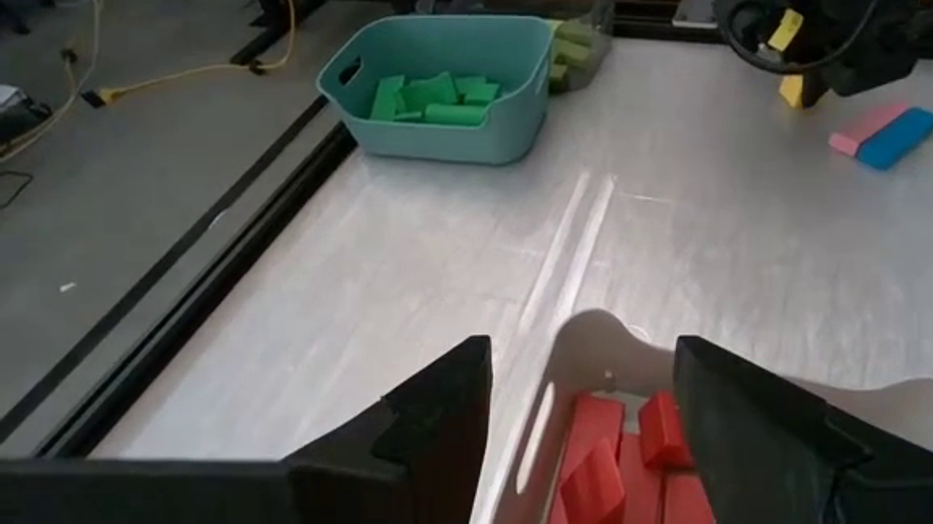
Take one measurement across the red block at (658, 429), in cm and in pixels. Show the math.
True span ≈ 4.1 cm
Edge pixels: (650, 398), (670, 468)
Apparent span = sqrt((670 - 650)^2 + (468 - 398)^2) = 73 px
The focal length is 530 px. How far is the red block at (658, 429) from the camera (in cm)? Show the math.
Distance from the camera = focal length * true span / apparent span = 530 * 4.1 / 73 = 29.8 cm
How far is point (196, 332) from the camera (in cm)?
41.5
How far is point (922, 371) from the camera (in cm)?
32.7
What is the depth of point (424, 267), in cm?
43.5
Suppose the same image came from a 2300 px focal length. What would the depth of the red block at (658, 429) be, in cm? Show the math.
Distance from the camera = focal length * true span / apparent span = 2300 * 4.1 / 73 = 129.2 cm
